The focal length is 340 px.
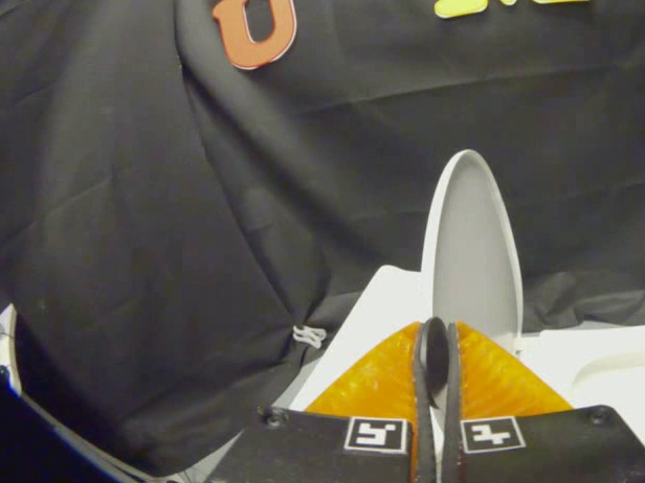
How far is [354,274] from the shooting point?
1.227 meters

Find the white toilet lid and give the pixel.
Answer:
(473,252)

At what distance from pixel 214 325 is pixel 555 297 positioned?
49.32 inches

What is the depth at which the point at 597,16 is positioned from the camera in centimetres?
38.7

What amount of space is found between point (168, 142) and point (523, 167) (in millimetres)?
1055

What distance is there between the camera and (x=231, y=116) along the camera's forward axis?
94.3cm

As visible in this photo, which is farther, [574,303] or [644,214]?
[574,303]

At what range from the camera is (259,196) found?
1.148 metres

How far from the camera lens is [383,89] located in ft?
2.466

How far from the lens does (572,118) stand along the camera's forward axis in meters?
0.591

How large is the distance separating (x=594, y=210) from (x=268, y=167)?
1010mm

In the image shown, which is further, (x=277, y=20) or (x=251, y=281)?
(x=251, y=281)

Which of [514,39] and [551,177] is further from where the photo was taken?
[551,177]

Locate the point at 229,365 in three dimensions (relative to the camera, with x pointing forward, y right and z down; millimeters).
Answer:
(1254, -421, 574)

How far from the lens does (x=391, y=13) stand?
611mm

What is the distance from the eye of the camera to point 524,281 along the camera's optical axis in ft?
3.233

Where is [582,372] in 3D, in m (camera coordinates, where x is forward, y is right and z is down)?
(0.390, 0.385, 0.274)

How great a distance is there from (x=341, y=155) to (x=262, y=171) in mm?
314
